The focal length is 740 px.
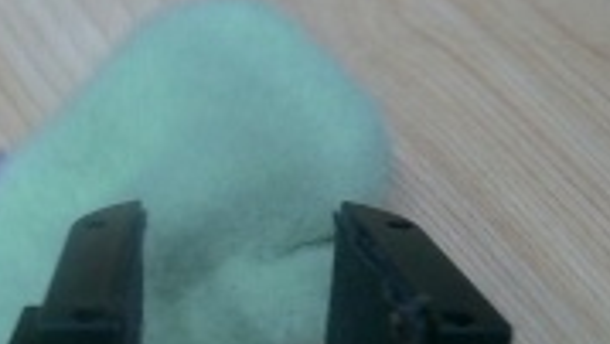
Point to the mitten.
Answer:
(212, 236)

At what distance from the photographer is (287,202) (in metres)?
0.127

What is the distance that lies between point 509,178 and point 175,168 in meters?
0.093

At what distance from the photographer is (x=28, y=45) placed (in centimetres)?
17.9

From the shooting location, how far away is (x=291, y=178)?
0.128 metres

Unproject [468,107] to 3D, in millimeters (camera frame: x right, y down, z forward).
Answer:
(39, -16, 197)

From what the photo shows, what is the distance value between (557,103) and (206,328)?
0.121 metres

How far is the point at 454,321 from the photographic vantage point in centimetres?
7.6

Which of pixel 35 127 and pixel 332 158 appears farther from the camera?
pixel 35 127

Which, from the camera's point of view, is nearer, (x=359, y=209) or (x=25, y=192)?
(x=359, y=209)

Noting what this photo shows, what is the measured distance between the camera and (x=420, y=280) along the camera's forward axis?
81 mm

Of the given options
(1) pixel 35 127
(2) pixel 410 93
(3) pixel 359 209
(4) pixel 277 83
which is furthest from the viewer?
(2) pixel 410 93

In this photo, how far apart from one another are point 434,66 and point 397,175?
3.4 centimetres

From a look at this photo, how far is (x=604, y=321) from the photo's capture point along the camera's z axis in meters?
0.176

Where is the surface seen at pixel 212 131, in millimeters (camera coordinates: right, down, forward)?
(-17, -7, 133)

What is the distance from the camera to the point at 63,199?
133mm

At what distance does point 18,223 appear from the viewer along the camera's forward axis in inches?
5.13

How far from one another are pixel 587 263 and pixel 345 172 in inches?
3.01
